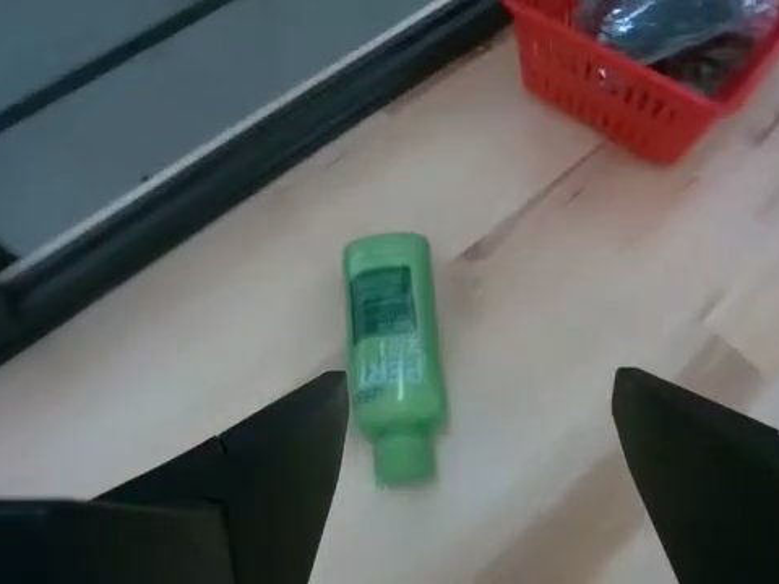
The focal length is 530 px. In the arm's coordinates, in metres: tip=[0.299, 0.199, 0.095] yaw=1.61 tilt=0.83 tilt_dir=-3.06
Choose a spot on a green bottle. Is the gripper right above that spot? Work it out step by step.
Green bottle: at (398, 399)
Where the gripper would land: (478, 475)
Error right in the image ~ -0.029 m
Error up in the image ~ 0.022 m
Image right, in the arm's axes = (cos(yaw), sin(yaw)) = (cos(1.61), sin(1.61)) = (-0.039, 0.999)
Image up, in the arm's axes = (-sin(yaw), cos(yaw)) = (-0.999, -0.039)
Move = error right * image right + error up * image up = -0.029 * (-0.039, 0.999) + 0.022 * (-0.999, -0.039) = (-0.021, -0.030) m
New position = tip + move = (0.299, 0.199) + (-0.021, -0.030) = (0.278, 0.169) m
Distance to move = sqrt((-0.021)**2 + (-0.030)**2) = 0.037 m
Lined up (within 0.02 m)? 0.037 >= 0.02, so no
